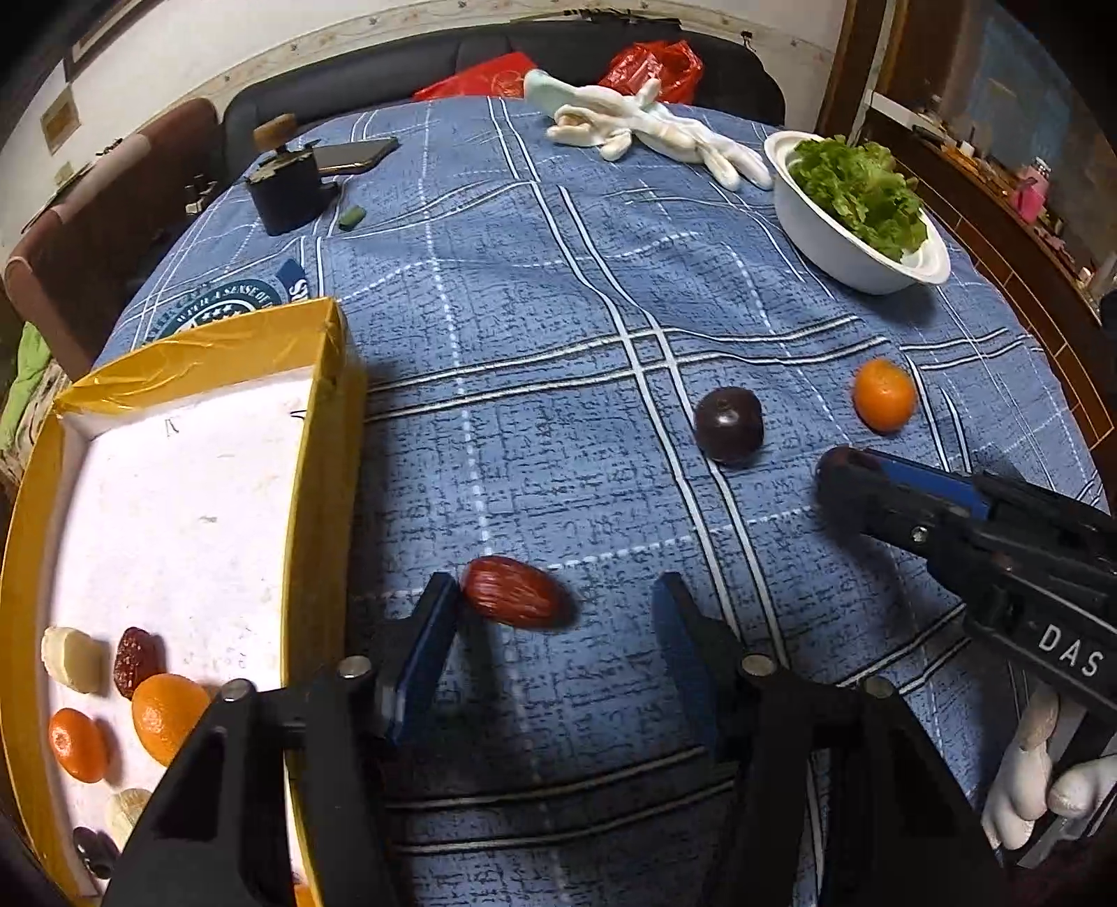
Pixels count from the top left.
### Compare the depth of the wrinkled red date located at (515, 591) and the phone located at (357, 154); which is closer to the camera?
the wrinkled red date

### open gripper how much for the wrinkled red date located at (515, 591) in millimeters? No need to be exact.
19 millimetres

### Estimate how far from the lens the yellow box located at (329, 433) is. Give it in millimeters. No need to be exact.
121 millimetres

